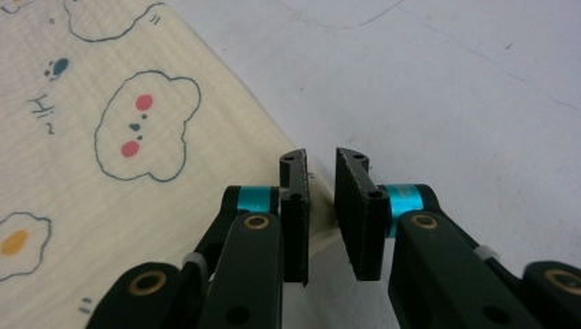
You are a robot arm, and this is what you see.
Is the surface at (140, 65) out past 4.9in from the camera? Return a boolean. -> True
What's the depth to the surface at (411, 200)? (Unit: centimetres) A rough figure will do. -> Roughly 8cm.
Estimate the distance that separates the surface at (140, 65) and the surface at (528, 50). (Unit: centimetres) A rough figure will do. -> Roughly 19cm.
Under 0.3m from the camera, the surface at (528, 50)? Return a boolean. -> True
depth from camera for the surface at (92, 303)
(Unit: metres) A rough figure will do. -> Roughly 0.11m.
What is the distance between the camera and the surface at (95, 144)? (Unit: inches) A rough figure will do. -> Roughly 5in.
